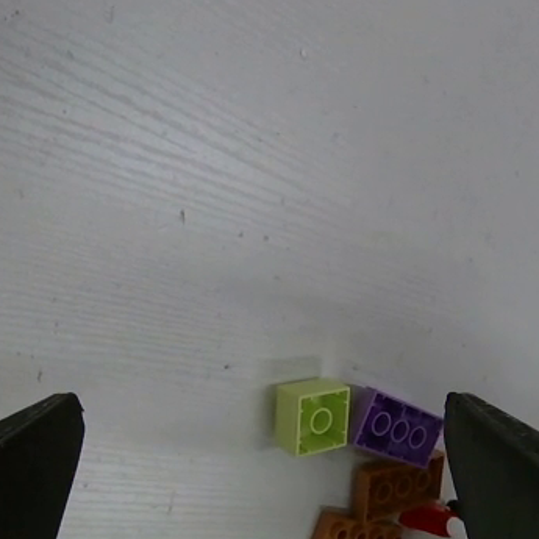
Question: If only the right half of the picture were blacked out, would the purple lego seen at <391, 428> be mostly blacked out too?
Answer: yes

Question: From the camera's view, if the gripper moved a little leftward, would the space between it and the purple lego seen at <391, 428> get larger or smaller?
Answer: larger

